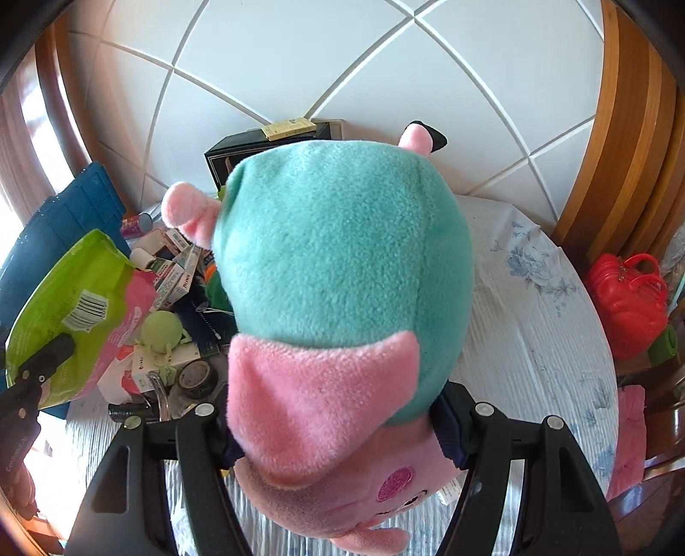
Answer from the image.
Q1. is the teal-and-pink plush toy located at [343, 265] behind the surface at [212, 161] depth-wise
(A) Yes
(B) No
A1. B

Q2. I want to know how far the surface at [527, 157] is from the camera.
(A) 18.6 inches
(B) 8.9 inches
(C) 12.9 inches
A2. A

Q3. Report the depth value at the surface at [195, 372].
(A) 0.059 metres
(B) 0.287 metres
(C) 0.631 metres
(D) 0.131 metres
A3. B

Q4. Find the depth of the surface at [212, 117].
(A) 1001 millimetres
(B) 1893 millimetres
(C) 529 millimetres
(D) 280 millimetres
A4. C

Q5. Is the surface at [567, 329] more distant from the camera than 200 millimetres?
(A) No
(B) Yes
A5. B

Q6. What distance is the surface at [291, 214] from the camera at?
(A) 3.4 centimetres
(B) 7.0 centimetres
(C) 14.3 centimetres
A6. B

